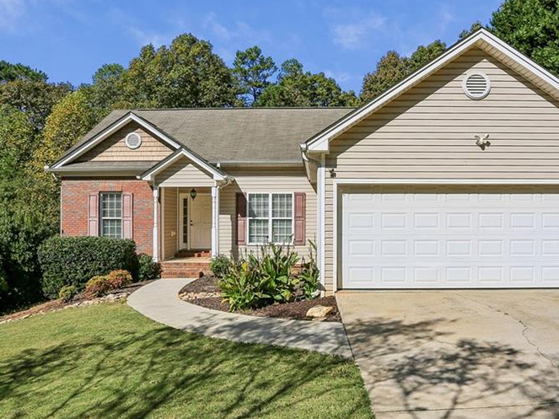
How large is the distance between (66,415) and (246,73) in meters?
41.6

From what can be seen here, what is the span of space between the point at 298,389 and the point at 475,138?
284 inches

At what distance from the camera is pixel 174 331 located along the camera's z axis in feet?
21.6

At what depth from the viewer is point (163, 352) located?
18.2ft

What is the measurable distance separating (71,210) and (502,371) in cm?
1410

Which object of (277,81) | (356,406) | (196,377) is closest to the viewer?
(356,406)

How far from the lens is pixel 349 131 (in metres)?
9.01

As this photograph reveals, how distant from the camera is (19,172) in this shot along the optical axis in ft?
76.8

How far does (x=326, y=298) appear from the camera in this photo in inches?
336

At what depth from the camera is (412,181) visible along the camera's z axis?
8.89m

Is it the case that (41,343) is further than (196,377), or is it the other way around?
(41,343)

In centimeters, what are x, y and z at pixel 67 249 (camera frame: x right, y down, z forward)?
(-582, 112, 1161)

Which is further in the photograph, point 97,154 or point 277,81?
point 277,81

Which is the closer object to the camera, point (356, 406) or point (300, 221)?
point (356, 406)

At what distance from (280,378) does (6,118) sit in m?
29.7

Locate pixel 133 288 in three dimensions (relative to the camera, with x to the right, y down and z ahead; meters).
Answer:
(-3.84, 2.11, 11.03)

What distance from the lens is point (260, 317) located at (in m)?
7.29

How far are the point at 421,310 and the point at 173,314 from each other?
4665 mm

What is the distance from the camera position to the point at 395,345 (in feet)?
18.0

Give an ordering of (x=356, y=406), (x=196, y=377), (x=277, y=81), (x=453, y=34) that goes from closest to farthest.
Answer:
(x=356, y=406) → (x=196, y=377) → (x=453, y=34) → (x=277, y=81)

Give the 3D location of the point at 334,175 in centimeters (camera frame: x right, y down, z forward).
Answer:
(124, -75, 898)

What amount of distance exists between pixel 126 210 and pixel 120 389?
10.6 meters

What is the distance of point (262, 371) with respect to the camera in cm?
466
